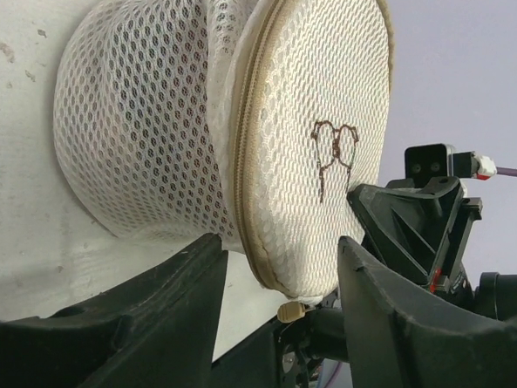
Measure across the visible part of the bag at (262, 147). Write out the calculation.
True span ≈ 18.5 cm
Endpoints: (56, 147), (381, 147)
Apparent span = 381 - 56 = 325 px
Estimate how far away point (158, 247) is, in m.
0.25
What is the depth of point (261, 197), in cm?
13.4
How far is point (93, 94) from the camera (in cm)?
16.5
